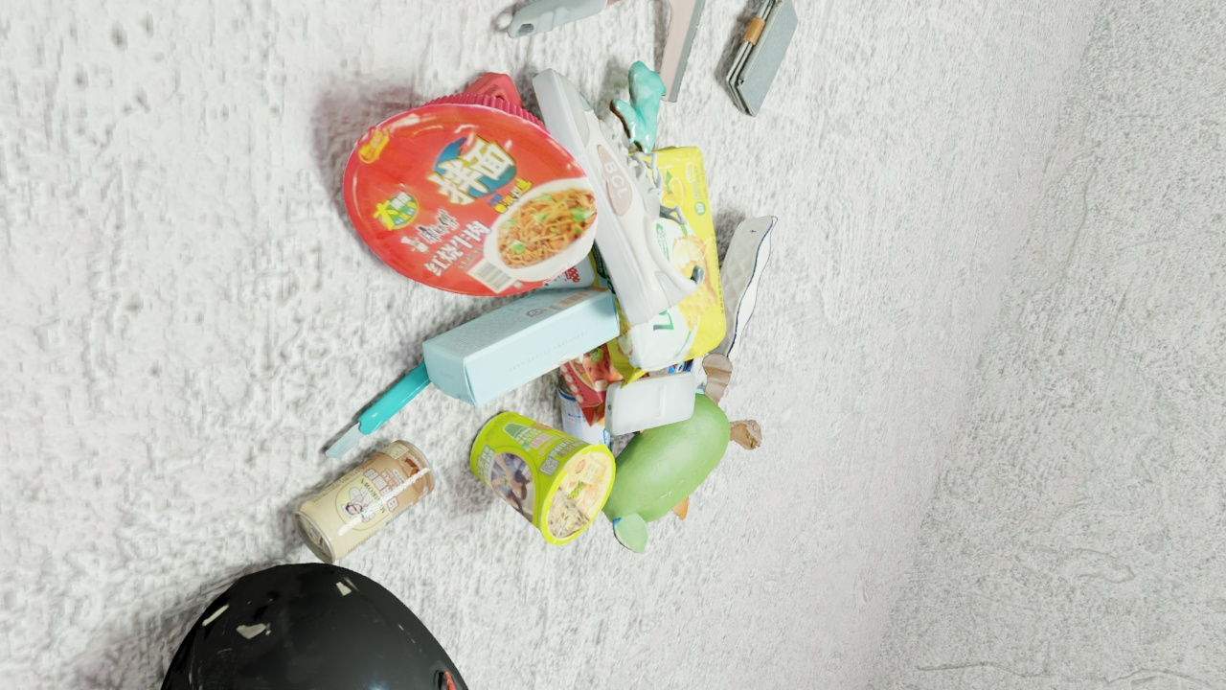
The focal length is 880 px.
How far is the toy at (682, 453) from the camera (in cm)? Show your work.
Edges: (719, 354), (633, 552)
True size ≈ 25.9 cm
Apparent size = sqrt((719 - 633)^2 + (552 - 354)^2) = 216 px
Depth = focal length * true size / apparent size = 880 * 25.9 / 216 = 105.5 cm
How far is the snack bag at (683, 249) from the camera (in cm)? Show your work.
Edges: (644, 153), (667, 367)
True size ≈ 22.5 cm
Apparent size = sqrt((667 - 644)^2 + (367 - 153)^2) = 215 px
Depth = focal length * true size / apparent size = 880 * 22.5 / 215 = 92.1 cm
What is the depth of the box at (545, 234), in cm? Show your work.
Edges: (501, 74), (514, 292)
True size ≈ 19.3 cm
Apparent size = sqrt((514 - 501)^2 + (292 - 74)^2) = 218 px
Depth = focal length * true size / apparent size = 880 * 19.3 / 218 = 77.9 cm
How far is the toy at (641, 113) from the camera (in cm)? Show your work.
Edges: (645, 64), (629, 140)
True size ≈ 7.5 cm
Apparent size = sqrt((645 - 629)^2 + (140 - 64)^2) = 78 px
Depth = focal length * true size / apparent size = 880 * 7.5 / 78 = 84.6 cm
